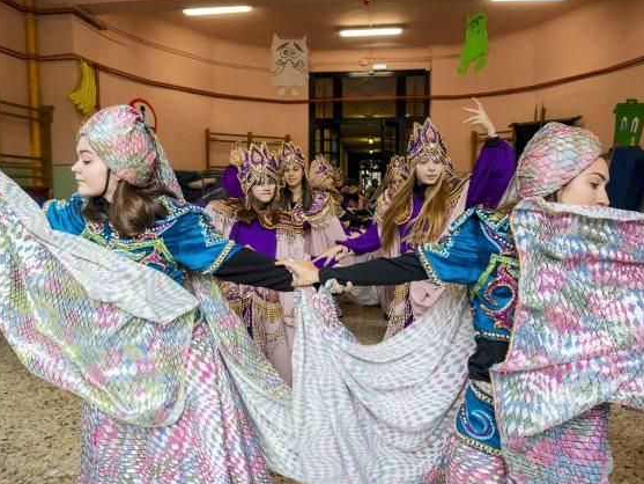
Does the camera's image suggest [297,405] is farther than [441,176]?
No

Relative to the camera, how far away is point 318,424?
1.38m

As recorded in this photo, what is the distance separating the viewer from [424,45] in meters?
7.98

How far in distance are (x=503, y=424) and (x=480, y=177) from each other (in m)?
1.50

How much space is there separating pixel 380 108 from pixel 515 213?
7870mm

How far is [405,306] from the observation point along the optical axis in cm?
265

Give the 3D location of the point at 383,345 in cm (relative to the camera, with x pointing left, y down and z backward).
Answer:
(-20, 33, -144)

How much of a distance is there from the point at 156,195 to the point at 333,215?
1.81 m

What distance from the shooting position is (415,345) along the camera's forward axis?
142 cm

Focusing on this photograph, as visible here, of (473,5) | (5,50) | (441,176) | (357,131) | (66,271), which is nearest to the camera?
(66,271)

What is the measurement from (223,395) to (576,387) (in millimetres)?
952

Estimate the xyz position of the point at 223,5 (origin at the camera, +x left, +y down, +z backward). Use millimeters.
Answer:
(1144, -2757, -5144)

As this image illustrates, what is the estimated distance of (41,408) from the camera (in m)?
2.40

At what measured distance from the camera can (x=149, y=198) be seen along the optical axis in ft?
4.64

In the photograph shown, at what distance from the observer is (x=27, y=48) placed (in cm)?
510

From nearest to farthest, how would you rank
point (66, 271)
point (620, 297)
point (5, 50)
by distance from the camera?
point (620, 297)
point (66, 271)
point (5, 50)

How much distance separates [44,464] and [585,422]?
2023mm

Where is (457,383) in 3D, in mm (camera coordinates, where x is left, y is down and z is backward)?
(-408, 425, -1368)

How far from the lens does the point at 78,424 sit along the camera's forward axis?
222 cm

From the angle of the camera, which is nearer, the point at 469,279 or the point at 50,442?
the point at 469,279

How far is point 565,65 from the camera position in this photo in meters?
6.46

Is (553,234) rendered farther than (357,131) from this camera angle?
No

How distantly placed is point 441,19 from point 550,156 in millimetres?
6494
